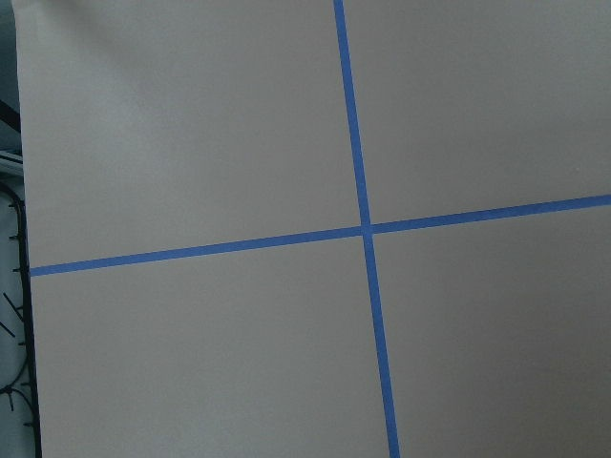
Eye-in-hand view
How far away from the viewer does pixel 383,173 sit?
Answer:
Maybe 45.6cm.
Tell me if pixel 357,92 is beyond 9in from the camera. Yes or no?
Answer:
yes
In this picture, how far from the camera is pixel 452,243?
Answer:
Approximately 44.0cm.
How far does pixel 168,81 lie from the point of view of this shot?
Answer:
I'd estimate 50.2cm.
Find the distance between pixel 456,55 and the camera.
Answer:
Close to 45.0cm.
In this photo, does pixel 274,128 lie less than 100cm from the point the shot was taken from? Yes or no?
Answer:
yes
